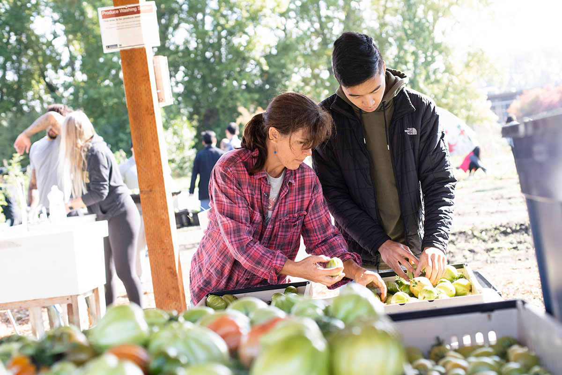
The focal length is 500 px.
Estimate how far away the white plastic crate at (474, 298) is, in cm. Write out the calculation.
Opposite edges: (384, 304), (499, 291)
Physical size ~ 37.2 cm
Size in the image = sqrt((499 - 384)**2 + (304 - 291)**2) = 116 px
Depth = focal length * physical size / size in the image = 500 * 37.2 / 116 = 160.3 cm
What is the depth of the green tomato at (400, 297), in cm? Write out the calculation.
Opposite edges: (390, 300), (411, 297)
Physical size ~ 7.3 cm
Size in the image = sqrt((411 - 390)**2 + (300 - 297)**2) = 21 px
Depth = focal length * physical size / size in the image = 500 * 7.3 / 21 = 173.8 cm
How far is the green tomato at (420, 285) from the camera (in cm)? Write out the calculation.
Opposite edges: (410, 291), (428, 279)
Physical size ~ 7.8 cm
Size in the image = sqrt((428 - 410)**2 + (291 - 279)**2) = 22 px
Depth = focal length * physical size / size in the image = 500 * 7.8 / 22 = 177.3 cm
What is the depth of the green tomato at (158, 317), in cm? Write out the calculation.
Opposite edges: (144, 316), (169, 316)
Physical size ~ 5.3 cm
Size in the image = 169 - 144 = 25 px
Depth = focal length * physical size / size in the image = 500 * 5.3 / 25 = 106.0 cm
